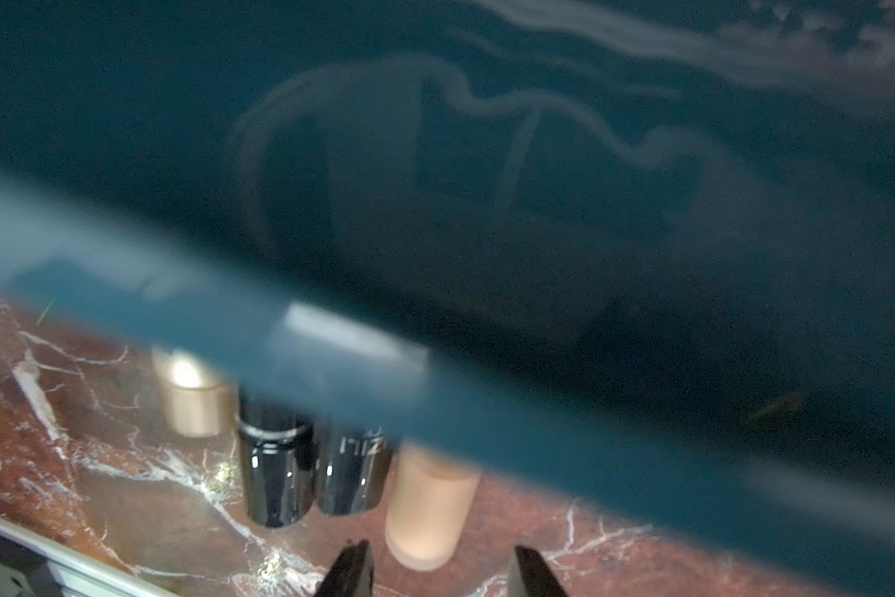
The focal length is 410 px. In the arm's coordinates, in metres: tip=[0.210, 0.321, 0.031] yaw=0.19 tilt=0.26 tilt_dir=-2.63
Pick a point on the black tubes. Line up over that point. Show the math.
Black tubes: at (310, 469)
Spot straight below the gripper: (447, 535)
Gap right in the image ≈ -0.037 m
Gap up in the image ≈ 0.009 m
Image right, in the arm's axes = (cos(yaw), sin(yaw)) = (cos(0.19), sin(0.19)) = (0.982, 0.189)
Image up, in the arm's axes = (-sin(yaw), cos(yaw)) = (-0.189, 0.982)
Move = gap right × image right + gap up × image up = -0.037 × (0.982, 0.189) + 0.009 × (-0.189, 0.982) = (-0.038, 0.002) m
Goal = tip + move = (0.210, 0.321) + (-0.038, 0.002) = (0.172, 0.323) m
Length of the move = √((-0.038)² + 0.002²) = 0.038 m
Lined up before moving (within 0.02 m)? 0.038 ≥ 0.02, so no
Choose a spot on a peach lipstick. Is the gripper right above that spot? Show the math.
Peach lipstick: at (430, 512)
Spot straight below the gripper: (447, 535)
Gap right in the image ≈ -0.005 m
Gap up in the image ≈ 0.007 m
Image right, in the arm's axes = (cos(yaw), sin(yaw)) = (cos(0.19), sin(0.19)) = (0.982, 0.189)
Image up, in the arm's axes = (-sin(yaw), cos(yaw)) = (-0.189, 0.982)
Move = gap right × image right + gap up × image up = -0.005 × (0.982, 0.189) + 0.007 × (-0.189, 0.982) = (-0.006, 0.006) m
Goal = tip + move = (0.210, 0.321) + (-0.006, 0.006) = (0.204, 0.327) m
Length of the move = √((-0.006)² + 0.006²) = 0.008 m
Lined up (within 0.02 m)? 0.008 < 0.02, so yes
